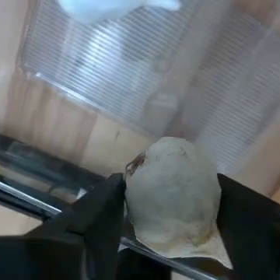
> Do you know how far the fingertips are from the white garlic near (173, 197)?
It's 2.3 cm.
